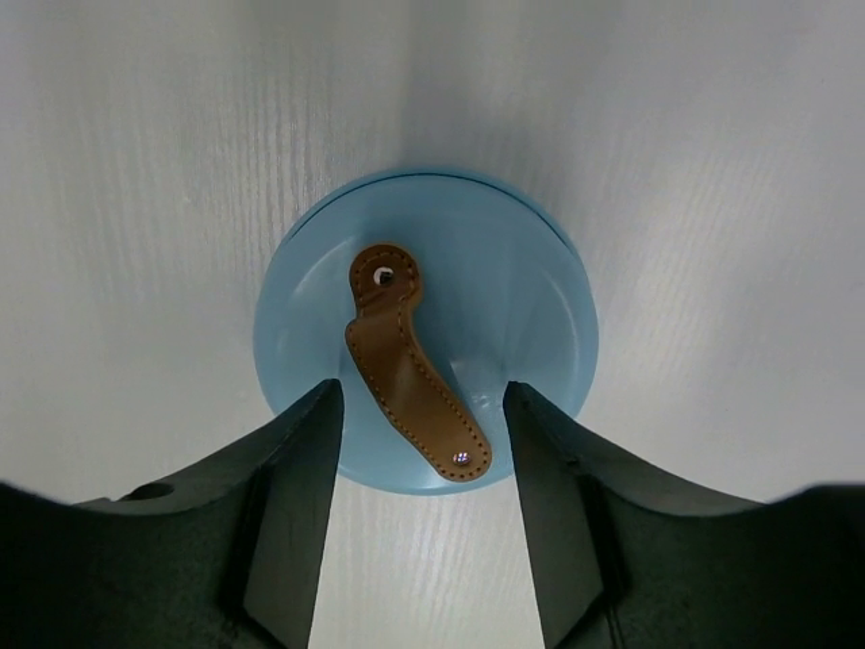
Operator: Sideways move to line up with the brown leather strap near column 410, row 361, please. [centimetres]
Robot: About 0.5cm to the left.
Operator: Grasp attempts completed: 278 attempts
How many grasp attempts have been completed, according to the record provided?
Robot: A total of 278 grasp attempts have been completed.
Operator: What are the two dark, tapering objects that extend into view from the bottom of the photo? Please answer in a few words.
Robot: The gripper's fingers
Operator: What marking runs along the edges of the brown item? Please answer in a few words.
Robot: A line of dark stitching
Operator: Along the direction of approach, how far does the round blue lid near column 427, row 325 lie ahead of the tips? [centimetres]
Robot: 1.4cm.
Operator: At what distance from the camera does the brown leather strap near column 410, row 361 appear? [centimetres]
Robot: That's 14.4cm.
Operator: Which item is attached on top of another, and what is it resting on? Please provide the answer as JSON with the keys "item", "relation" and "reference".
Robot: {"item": "brown strap", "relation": "on", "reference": "round blue object"}
